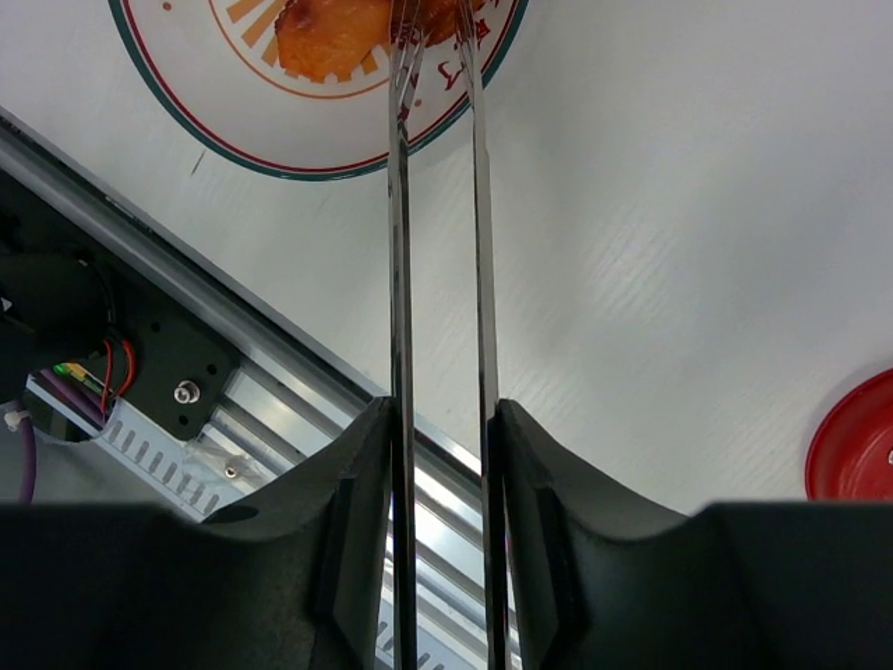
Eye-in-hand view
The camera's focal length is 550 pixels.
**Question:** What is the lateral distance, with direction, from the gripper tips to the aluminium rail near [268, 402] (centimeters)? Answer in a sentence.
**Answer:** In the left-right direction, the aluminium rail near [268, 402] is displaced from the claw by 10.4 cm left.

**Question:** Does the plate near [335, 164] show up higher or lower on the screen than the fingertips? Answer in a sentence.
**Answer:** In the picture, the plate near [335, 164] appears higher than the fingertips.

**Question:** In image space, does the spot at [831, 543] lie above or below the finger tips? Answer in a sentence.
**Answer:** In the picture, the spot at [831, 543] is below the finger tips.

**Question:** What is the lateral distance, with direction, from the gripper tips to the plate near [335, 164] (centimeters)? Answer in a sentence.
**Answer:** In the left-right direction, the plate near [335, 164] is displaced from the claw by 5.2 cm left.

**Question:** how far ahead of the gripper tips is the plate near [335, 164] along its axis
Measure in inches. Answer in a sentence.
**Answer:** Only counting the approach direction, the plate near [335, 164] is forward of the fingertip plane by 5.7 in.

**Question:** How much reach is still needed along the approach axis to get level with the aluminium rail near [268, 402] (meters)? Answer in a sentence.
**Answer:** Ignoring sideways offset, the aluminium rail near [268, 402] is ahead of the fingertips along the gripper's axis by 0.095 m.

